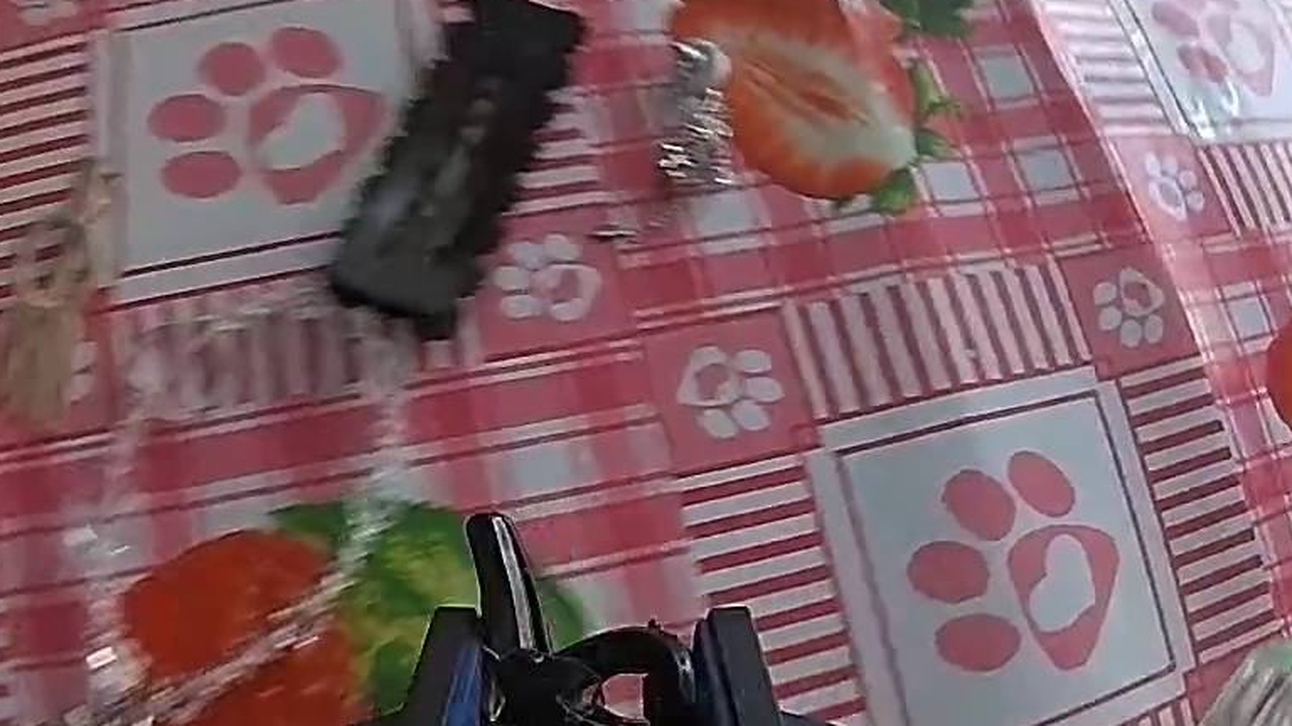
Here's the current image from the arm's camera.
- With the black hair comb located at (453, 165) as the destination, does the small black clip located at (585, 696) travel closer to the camera or farther from the camera?
[1] farther [2] closer
- 1
- If you start at the black hair comb located at (453, 165) and move toward the small black clip located at (585, 696) in the picture, do you go down or up?
[1] up [2] down
- 2
- If the gripper fingers can only open to 5 cm, is the black hair comb located at (453, 165) too wide to fit between them?
[1] No [2] Yes
- 1
